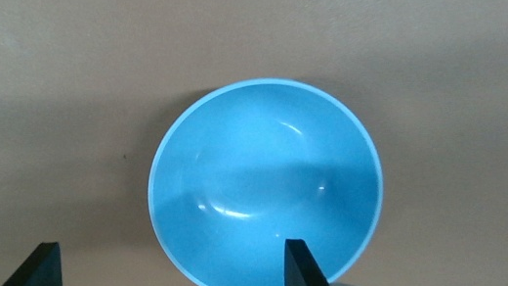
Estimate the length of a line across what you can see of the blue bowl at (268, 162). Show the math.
Physical size ~ 13.3 cm
Edge pixels: (156, 235), (372, 144)
Apparent size = sqrt((372 - 156)**2 + (235 - 144)**2) = 234 px
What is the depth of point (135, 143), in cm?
26.5
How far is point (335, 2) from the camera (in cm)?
25.4
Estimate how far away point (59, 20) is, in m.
0.254
